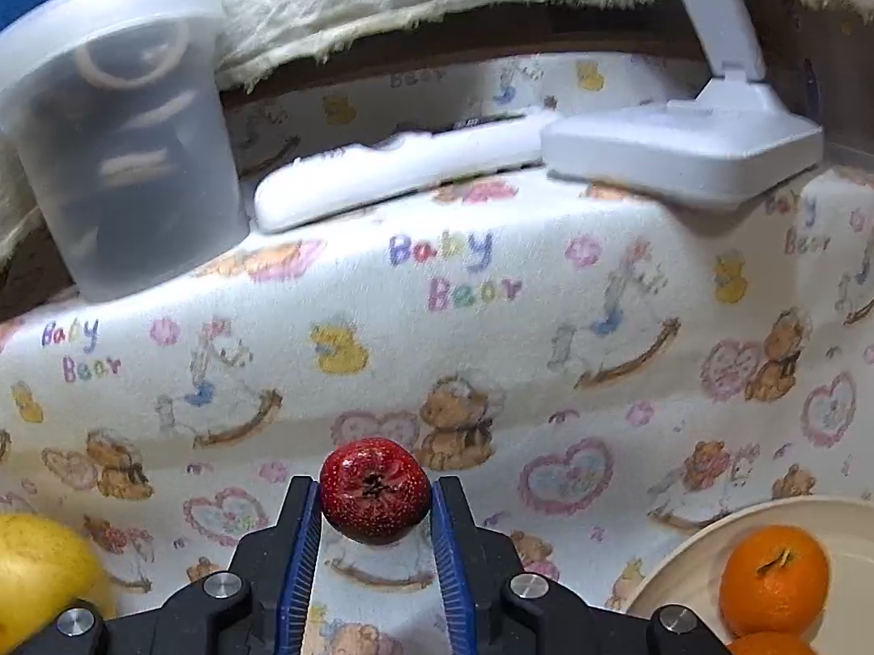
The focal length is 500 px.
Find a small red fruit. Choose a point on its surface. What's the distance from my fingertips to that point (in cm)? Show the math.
Where the fingertips would meet: pixel (379, 499), depth: about 12.9 cm
Small red fruit: pixel (375, 487), depth: about 11.6 cm
Forward = object depth - fingertip depth = 11.6 - 12.9 = -1.3 cm
Right of the fingertips: about -0.1 cm
Down from the fingertips: about -0.7 cm
Distance = sqrt(forward^2 + right^2 + down^2) = sqrt((-1.3)^2 + (-0.1)^2 + (-0.7)^2) = 1.5 cm
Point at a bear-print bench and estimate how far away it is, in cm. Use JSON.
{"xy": [539, 336], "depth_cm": 14.8}
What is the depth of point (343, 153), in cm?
18.4
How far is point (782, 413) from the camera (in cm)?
15.3
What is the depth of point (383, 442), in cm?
12.4
